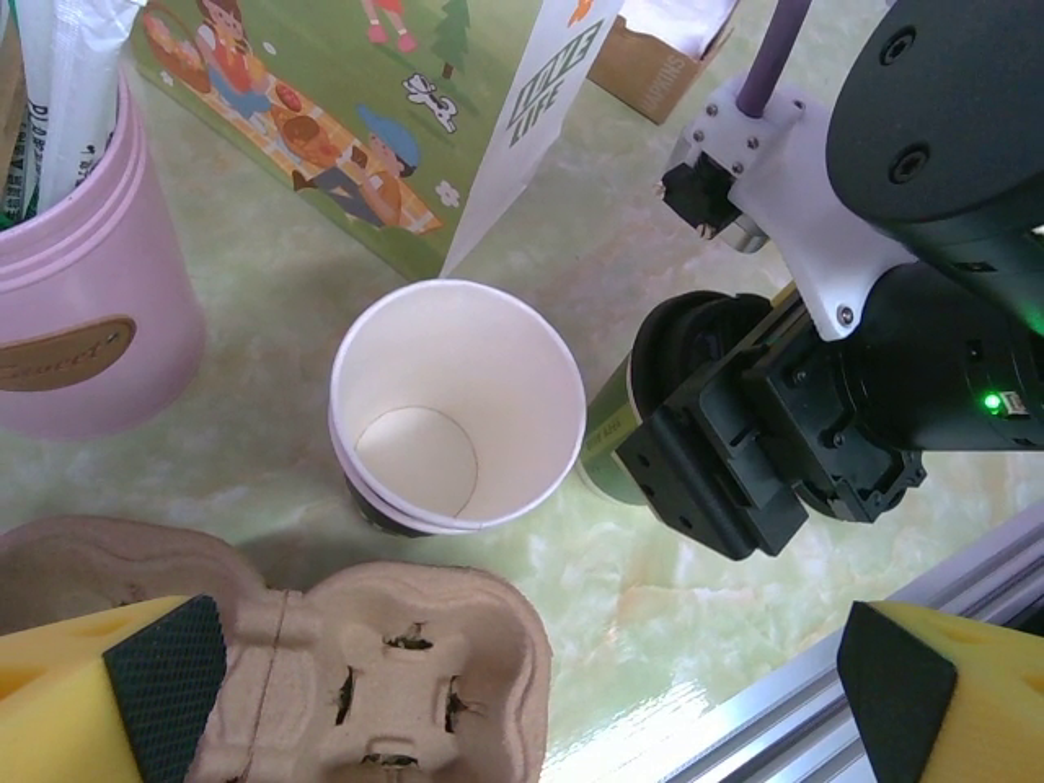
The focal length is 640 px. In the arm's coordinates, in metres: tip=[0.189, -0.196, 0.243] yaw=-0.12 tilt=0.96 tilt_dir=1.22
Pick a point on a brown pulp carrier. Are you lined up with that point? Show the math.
Brown pulp carrier: at (343, 669)
Where the gripper would land if lowered straight down: (377, 640)
Offset right in the picture ≈ -0.013 m
Offset up in the picture ≈ -0.012 m
Picture right, in the arm's axes = (cos(yaw), sin(yaw)) = (cos(-0.12), sin(-0.12)) = (0.993, -0.120)
Picture up, in the arm's axes = (-sin(yaw), cos(yaw)) = (0.120, 0.993)
Move = offset right × picture right + offset up × picture up = -0.013 × (0.993, -0.120) + (-0.012) × (0.120, 0.993) = (-0.014, -0.010) m
New position = tip + move = (0.189, -0.196) + (-0.014, -0.010) = (0.175, -0.206) m
Distance to move = √((-0.014)² + (-0.010)²) = 0.017 m
Lined up (within 0.02 m)? 0.017 < 0.02, so yes
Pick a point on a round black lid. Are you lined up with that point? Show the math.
Round black lid: at (672, 351)
Where the gripper would land if lowered straight down: (377, 640)
Offset right in the picture ≈ 0.095 m
Offset up in the picture ≈ 0.108 m
Picture right, in the arm's axes = (cos(yaw), sin(yaw)) = (cos(-0.12), sin(-0.12)) = (0.993, -0.120)
Picture up, in the arm's axes = (-sin(yaw), cos(yaw)) = (0.120, 0.993)
Move = offset right × picture right + offset up × picture up = 0.095 × (0.993, -0.120) + 0.108 × (0.120, 0.993) = (0.107, 0.096) m
New position = tip + move = (0.189, -0.196) + (0.107, 0.096) = (0.296, -0.100) m
Distance to move = √(0.107² + 0.096²) = 0.144 m
Lined up (within 0.02 m)? 0.144 ≥ 0.02, so no
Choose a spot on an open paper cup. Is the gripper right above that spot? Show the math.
Open paper cup: at (457, 408)
Where the gripper would land if lowered straight down: (377, 640)
Offset right in the picture ≈ 0.026 m
Offset up in the picture ≈ 0.107 m
Picture right, in the arm's axes = (cos(yaw), sin(yaw)) = (cos(-0.12), sin(-0.12)) = (0.993, -0.120)
Picture up, in the arm's axes = (-sin(yaw), cos(yaw)) = (0.120, 0.993)
Move = offset right × picture right + offset up × picture up = 0.026 × (0.993, -0.120) + 0.107 × (0.120, 0.993) = (0.039, 0.103) m
New position = tip + move = (0.189, -0.196) + (0.039, 0.103) = (0.228, -0.093) m
Distance to move = √(0.039² + 0.103²) = 0.110 m
Lined up (within 0.02 m)? 0.110 ≥ 0.02, so no
